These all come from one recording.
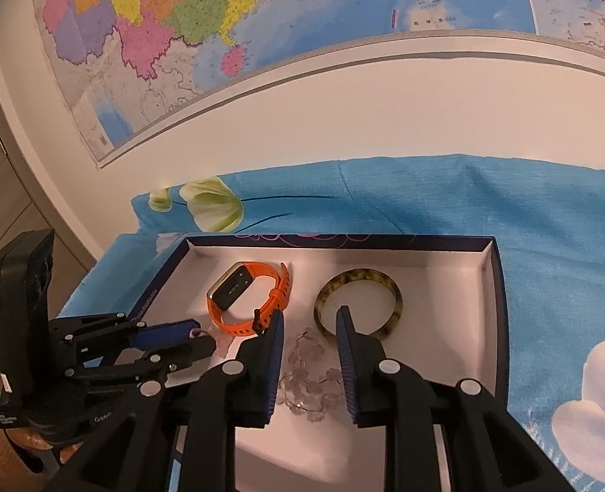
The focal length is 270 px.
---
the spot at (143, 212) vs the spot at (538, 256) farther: the spot at (143, 212)
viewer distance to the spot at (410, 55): 16 centimetres
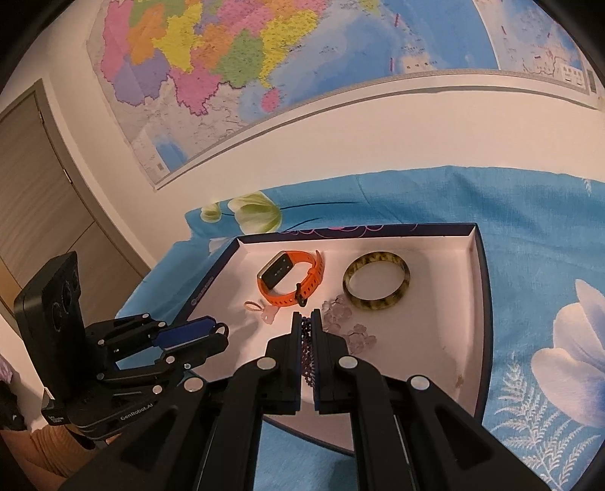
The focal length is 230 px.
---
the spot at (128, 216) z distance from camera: 91 centimetres
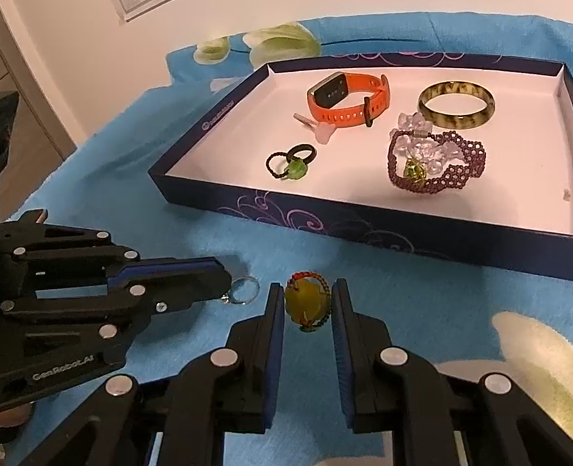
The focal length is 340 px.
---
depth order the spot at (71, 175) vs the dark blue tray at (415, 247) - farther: the spot at (71, 175)
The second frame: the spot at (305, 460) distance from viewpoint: 12 centimetres
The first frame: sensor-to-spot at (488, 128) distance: 17 centimetres
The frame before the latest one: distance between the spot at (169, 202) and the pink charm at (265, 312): 55 centimetres
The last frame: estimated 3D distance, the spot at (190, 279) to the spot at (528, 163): 21 centimetres
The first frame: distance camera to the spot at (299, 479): 11 centimetres
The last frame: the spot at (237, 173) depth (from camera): 26 centimetres
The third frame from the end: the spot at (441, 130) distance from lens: 20 centimetres
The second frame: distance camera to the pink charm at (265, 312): 23 centimetres
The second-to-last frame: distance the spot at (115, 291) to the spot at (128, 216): 45 centimetres
